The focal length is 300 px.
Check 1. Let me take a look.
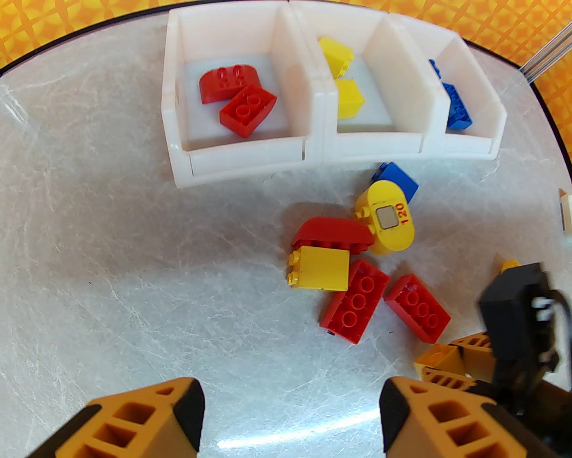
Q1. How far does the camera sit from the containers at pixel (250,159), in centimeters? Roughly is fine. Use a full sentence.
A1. As far as I can tell, the containers at pixel (250,159) are 23 centimeters from the camera.

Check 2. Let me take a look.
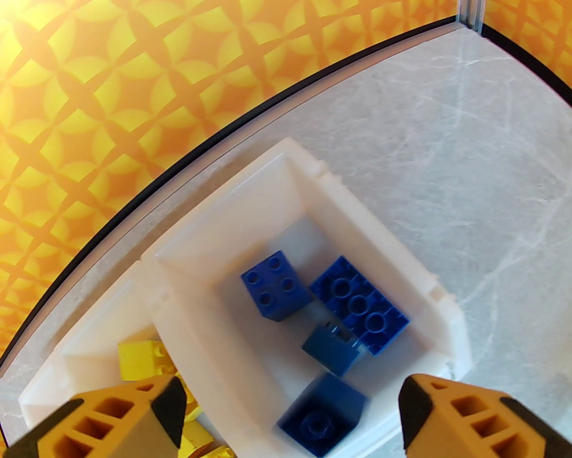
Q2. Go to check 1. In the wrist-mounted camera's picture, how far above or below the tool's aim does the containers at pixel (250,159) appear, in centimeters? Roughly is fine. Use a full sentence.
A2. In gripper coordinates, the vertical delta from the gripper's pointing axis to the containers at pixel (250,159) is 3 centimeters up.

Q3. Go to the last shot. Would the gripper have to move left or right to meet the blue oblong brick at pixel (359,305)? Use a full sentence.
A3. Measured against the claw, the blue oblong brick at pixel (359,305) lies right.

